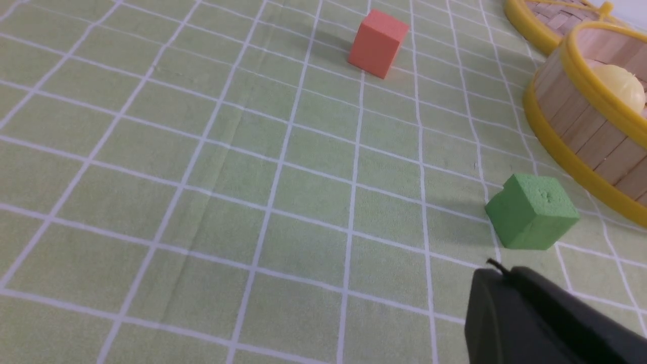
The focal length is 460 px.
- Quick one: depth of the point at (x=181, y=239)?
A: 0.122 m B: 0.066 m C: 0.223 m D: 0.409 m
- C
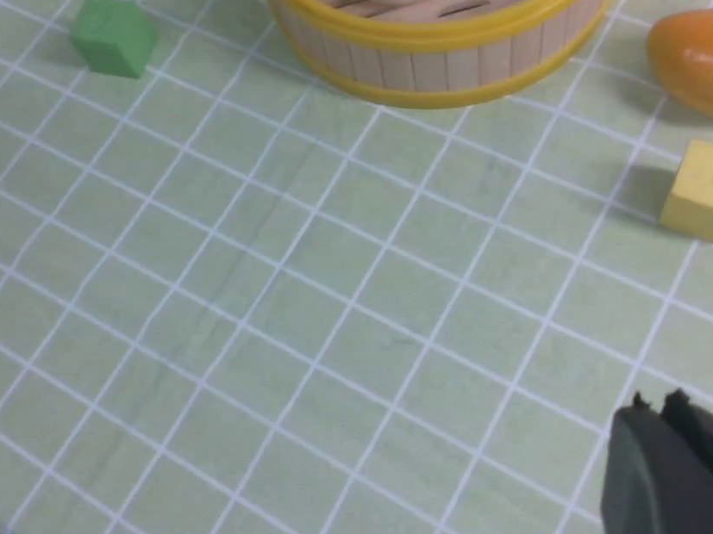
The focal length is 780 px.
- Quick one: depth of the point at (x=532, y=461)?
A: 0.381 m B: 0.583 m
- A
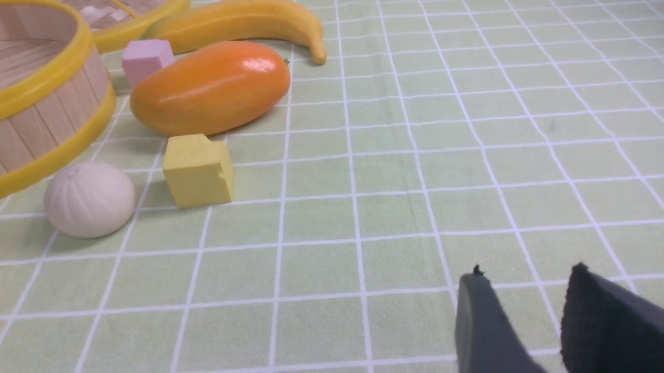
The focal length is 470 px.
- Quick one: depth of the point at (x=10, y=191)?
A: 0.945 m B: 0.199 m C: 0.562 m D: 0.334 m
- D
